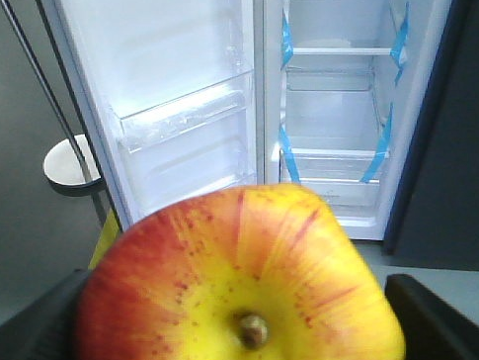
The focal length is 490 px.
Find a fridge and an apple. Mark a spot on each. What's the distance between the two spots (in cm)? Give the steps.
Fridge: pixel (216, 76), depth: about 95.6 cm
Apple: pixel (236, 318), depth: about 10.2 cm
Gap in the image plane: about 24.9 cm
Depth gap = 95.6 - 10.2 = 85.4 cm
Total distance = sqrt(gap in the image plane^2 + depth gap^2) = sqrt(24.9^2 + 85.4^2) = 89.0 cm
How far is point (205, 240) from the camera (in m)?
0.10
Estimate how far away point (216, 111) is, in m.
0.95
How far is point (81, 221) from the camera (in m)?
1.66
